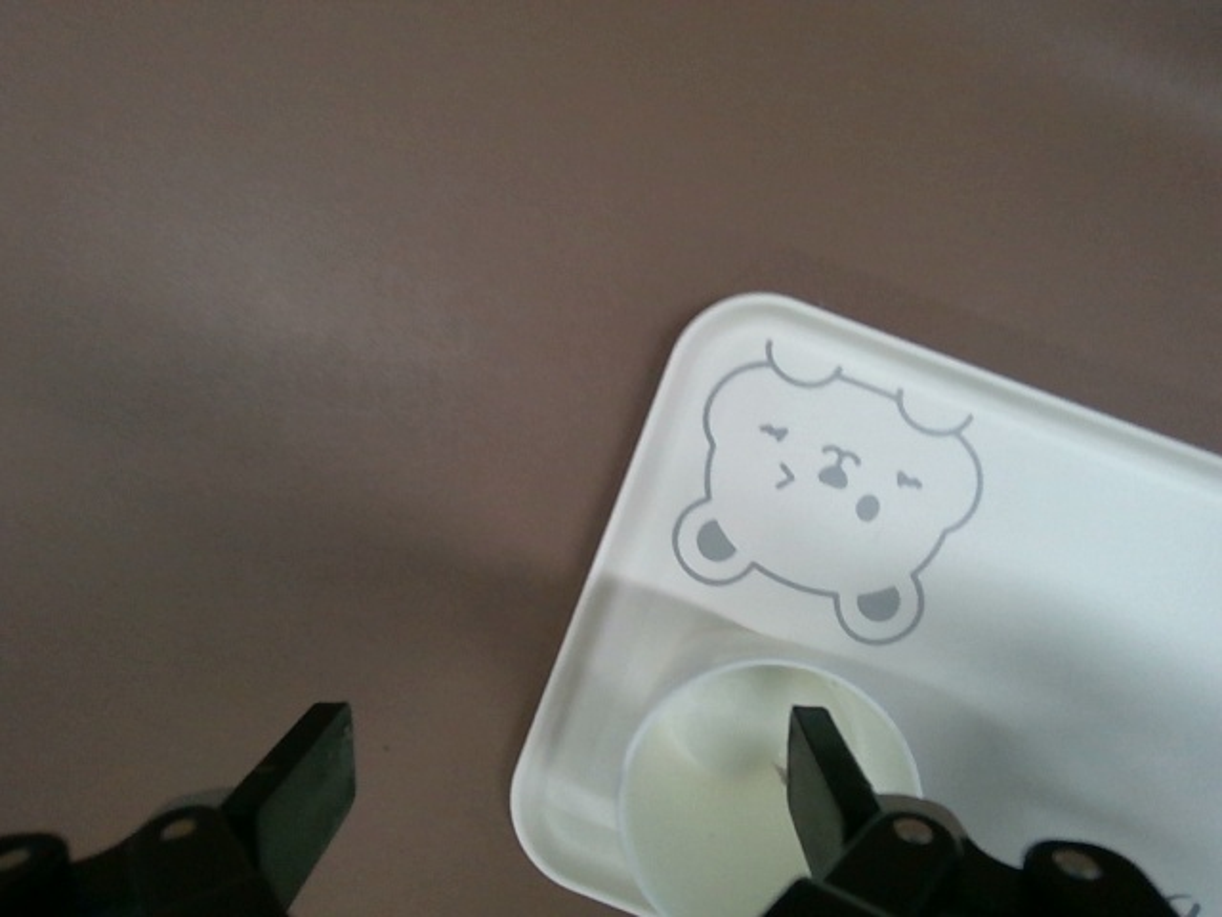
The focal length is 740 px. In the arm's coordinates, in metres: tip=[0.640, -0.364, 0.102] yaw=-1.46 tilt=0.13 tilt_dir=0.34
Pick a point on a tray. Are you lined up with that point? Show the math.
Tray: at (854, 505)
Spot straight below the gripper: (597, 648)
Error right in the picture ≈ 0.093 m
Error up in the picture ≈ 0.050 m
Picture right, in the arm's axes = (cos(yaw), sin(yaw)) = (cos(-1.46), sin(-1.46)) = (0.111, -0.994)
Picture up, in the arm's axes = (-sin(yaw), cos(yaw)) = (0.994, 0.111)
Move = error right * picture right + error up * picture up = 0.093 * (0.111, -0.994) + 0.050 * (0.994, 0.111) = (0.060, -0.087) m
Goal = tip + move = (0.640, -0.364) + (0.060, -0.087) = (0.700, -0.451) m
Distance to move = sqrt(0.060^2 + (-0.087)^2) = 0.106 m
Lined up (within 0.02 m)? 0.106 >= 0.02, so no
